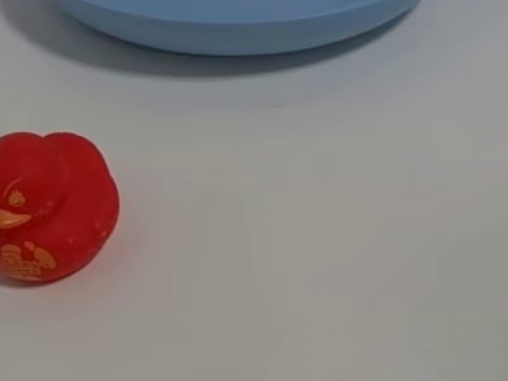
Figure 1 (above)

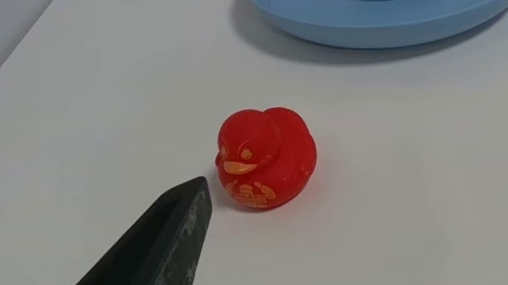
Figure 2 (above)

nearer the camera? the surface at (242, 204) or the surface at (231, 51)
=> the surface at (242, 204)
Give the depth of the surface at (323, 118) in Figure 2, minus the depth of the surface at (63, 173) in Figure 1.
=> 6.1cm
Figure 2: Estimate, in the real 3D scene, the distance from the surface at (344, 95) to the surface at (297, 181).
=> 8.1cm
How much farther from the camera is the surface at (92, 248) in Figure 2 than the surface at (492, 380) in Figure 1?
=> 4.5cm
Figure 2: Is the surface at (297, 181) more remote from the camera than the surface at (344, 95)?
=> no
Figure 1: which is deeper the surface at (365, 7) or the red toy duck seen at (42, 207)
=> the surface at (365, 7)
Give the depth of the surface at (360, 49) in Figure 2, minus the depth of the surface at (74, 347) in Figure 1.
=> 11.5cm
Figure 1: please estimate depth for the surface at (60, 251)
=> 23.4cm
